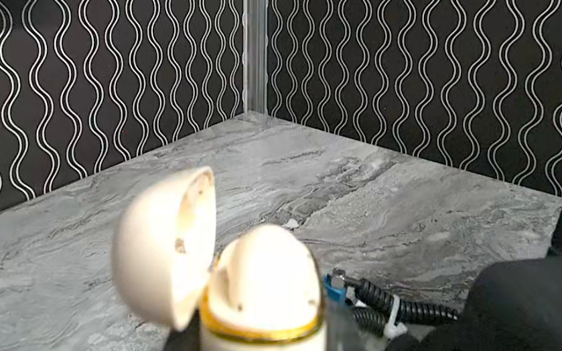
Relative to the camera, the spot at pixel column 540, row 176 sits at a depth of 0.718m.
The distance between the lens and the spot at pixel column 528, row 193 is 0.680m.
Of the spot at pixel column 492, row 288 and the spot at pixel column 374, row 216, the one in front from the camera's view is the spot at pixel column 492, row 288.
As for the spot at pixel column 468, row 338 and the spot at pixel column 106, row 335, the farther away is the spot at pixel column 106, row 335.
